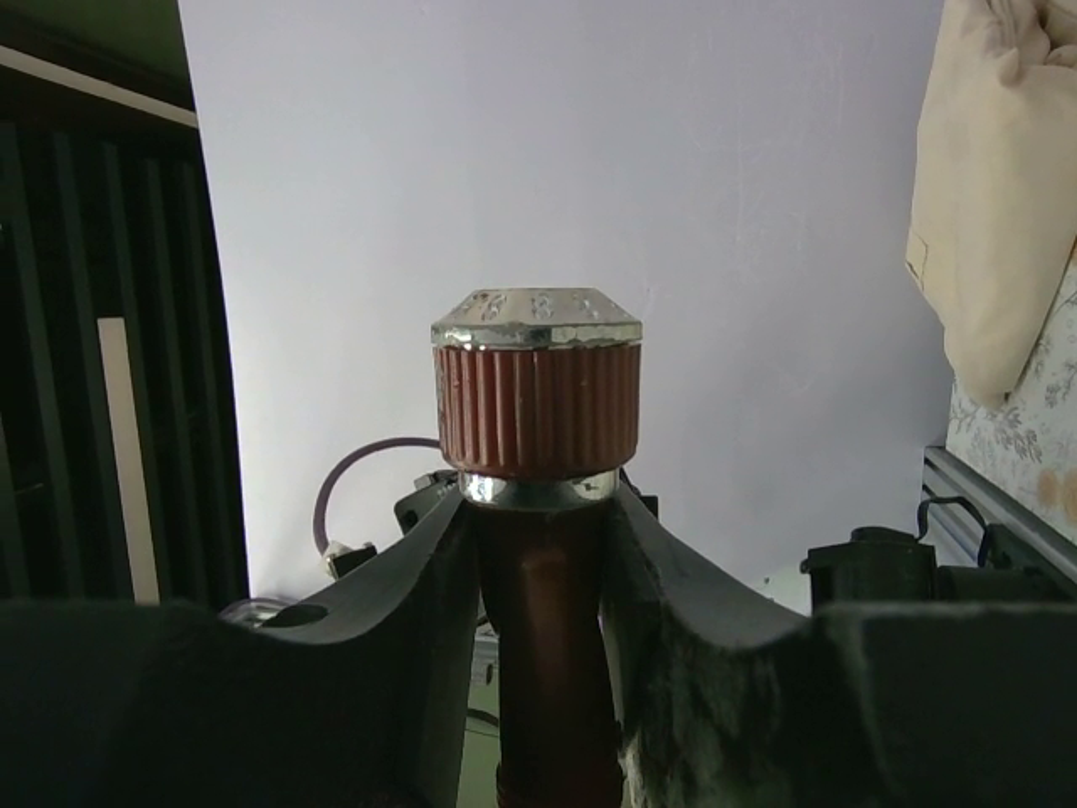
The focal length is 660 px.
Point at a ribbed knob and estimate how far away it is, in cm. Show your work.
Position in the image: (535, 366)
Edge pixels: (438, 385), (638, 385)
Span in the image = 638 - 438 = 200 px
True span ≈ 3.5 cm
Depth = focal length · true span / span in the image = 660 · 3.5 / 200 = 11.6 cm
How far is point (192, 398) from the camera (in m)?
2.300
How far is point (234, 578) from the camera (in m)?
2.486
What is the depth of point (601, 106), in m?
0.739
